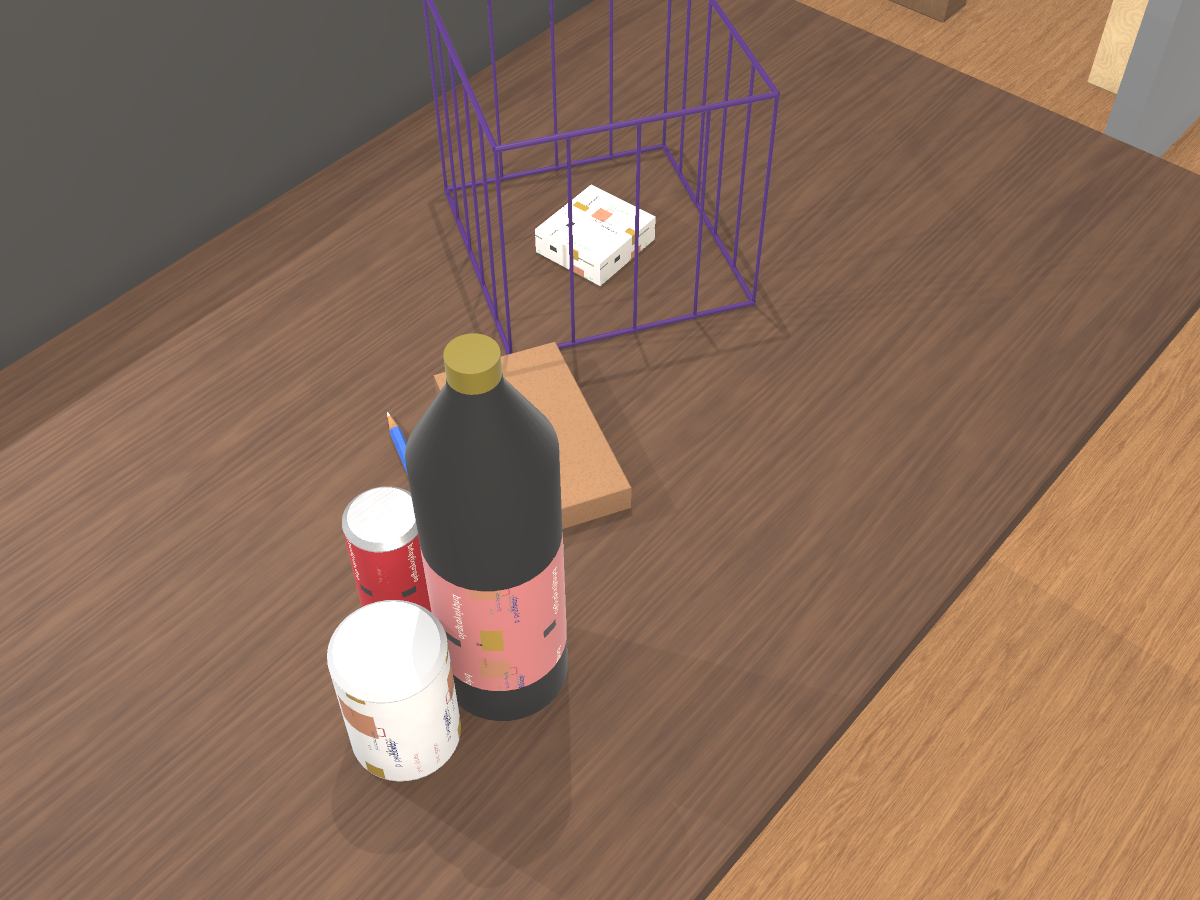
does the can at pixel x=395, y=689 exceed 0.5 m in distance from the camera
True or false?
true
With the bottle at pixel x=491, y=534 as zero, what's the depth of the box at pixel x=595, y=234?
0.45 m
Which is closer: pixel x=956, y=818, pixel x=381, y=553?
pixel x=381, y=553
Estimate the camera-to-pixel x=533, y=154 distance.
1.32 m
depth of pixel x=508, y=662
0.86 m
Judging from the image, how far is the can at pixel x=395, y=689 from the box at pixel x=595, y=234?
0.53 m
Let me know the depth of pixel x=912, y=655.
2.03 m
